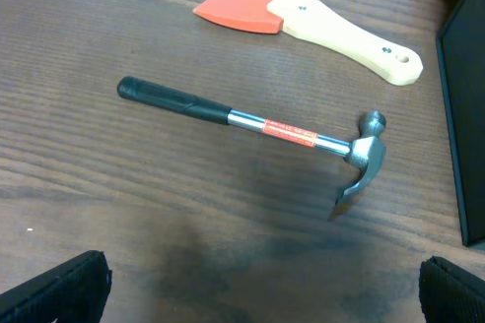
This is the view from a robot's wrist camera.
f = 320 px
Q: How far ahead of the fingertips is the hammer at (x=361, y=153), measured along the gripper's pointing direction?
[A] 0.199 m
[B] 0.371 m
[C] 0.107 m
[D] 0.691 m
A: [C] 0.107 m
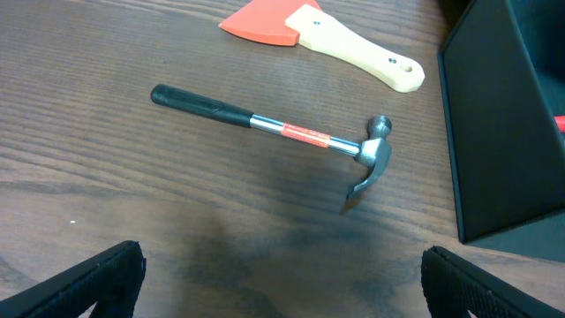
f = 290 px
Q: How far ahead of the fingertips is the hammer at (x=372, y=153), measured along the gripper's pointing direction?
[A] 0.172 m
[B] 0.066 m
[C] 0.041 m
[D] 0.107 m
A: [D] 0.107 m
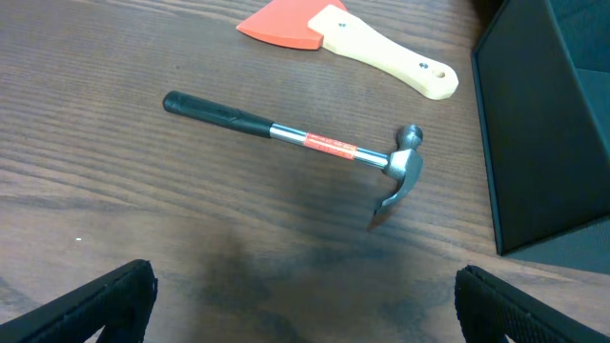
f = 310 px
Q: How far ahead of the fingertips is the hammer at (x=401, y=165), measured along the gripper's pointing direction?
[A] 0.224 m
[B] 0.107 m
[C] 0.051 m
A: [B] 0.107 m
